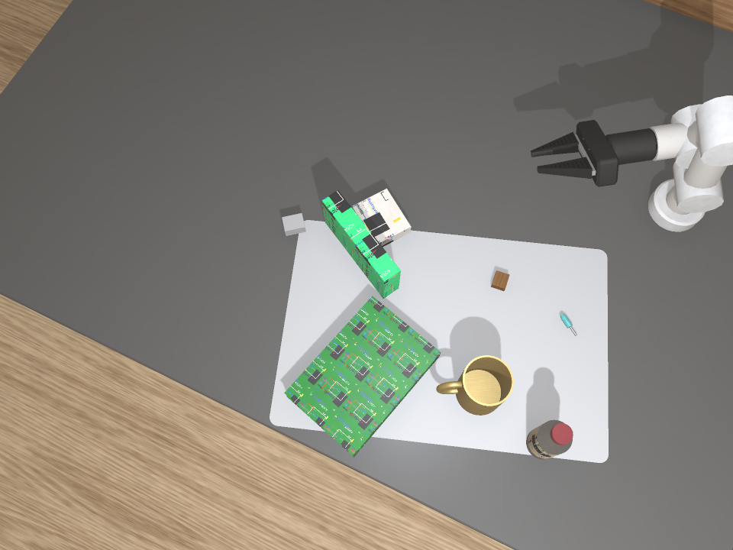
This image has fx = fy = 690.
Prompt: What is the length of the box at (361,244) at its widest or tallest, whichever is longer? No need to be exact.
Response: About 0.19 meters

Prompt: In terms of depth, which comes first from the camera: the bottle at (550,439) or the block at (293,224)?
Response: The bottle

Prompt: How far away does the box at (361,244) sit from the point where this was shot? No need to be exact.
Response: About 1.13 meters

